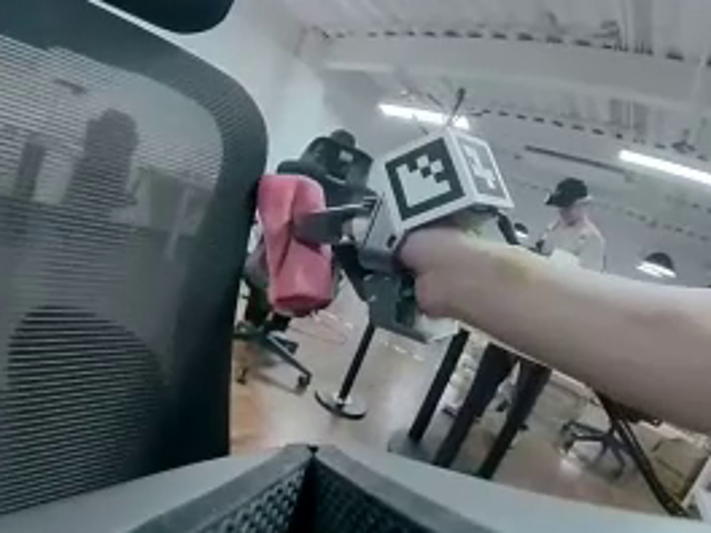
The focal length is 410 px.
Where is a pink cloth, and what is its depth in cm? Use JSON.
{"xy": [302, 273], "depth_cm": 39.5}
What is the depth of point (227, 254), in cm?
37.2
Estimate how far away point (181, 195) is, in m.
0.328
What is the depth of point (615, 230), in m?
4.543
